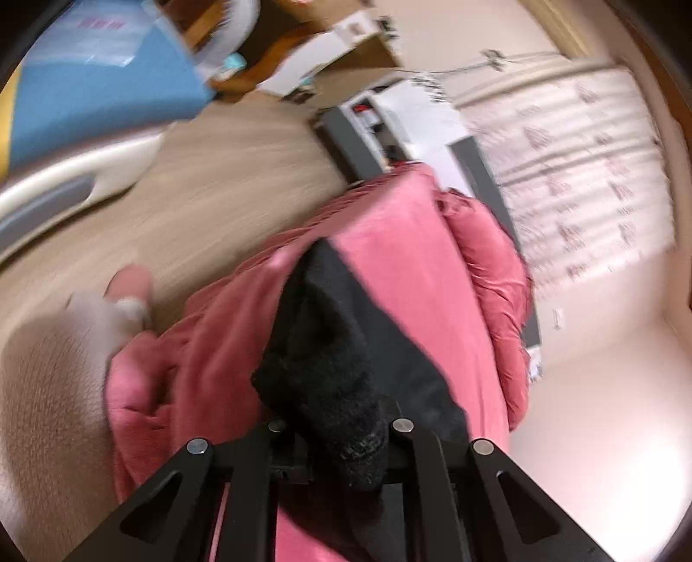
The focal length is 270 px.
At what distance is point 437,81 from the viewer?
127.5cm

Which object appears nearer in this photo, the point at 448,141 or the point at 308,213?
the point at 308,213

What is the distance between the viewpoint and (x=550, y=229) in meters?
1.54

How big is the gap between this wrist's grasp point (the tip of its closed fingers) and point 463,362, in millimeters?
533

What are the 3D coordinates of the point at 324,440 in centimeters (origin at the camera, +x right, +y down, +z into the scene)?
(-0.5, 4.1, 7.0)

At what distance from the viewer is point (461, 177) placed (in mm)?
1578

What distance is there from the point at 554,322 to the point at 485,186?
4.934 ft

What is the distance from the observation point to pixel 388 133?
1518 millimetres

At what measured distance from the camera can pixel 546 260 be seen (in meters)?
1.68

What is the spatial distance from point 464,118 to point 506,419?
2.06 meters

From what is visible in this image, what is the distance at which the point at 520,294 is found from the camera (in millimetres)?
1337

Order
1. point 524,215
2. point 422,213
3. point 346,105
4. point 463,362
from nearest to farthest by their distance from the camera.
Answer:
point 463,362 < point 422,213 < point 346,105 < point 524,215

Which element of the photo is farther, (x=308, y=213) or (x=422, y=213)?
(x=308, y=213)

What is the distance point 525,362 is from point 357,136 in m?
2.19

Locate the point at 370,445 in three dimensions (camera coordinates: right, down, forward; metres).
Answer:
(0.009, 0.042, 0.069)

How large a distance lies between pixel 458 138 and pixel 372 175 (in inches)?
28.41

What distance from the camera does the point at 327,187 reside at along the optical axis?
1.37m

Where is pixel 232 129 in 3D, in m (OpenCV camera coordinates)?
(-0.456, -0.731, 0.889)

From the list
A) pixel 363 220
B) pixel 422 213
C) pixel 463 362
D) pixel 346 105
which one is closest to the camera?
pixel 363 220

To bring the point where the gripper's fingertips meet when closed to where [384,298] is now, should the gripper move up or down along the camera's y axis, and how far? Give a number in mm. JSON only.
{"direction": "up", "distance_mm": 38}

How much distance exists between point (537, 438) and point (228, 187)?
9.347 ft

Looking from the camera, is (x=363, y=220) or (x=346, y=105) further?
(x=346, y=105)

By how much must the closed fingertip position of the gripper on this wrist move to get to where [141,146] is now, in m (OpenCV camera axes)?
(-0.371, -0.323, 0.197)

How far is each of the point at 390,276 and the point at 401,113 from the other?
1.74 meters

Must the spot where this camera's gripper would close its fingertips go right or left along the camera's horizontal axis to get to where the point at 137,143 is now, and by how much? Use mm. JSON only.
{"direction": "left", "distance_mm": 365}

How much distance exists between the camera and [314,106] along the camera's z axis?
1665 millimetres

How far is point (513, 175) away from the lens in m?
1.46
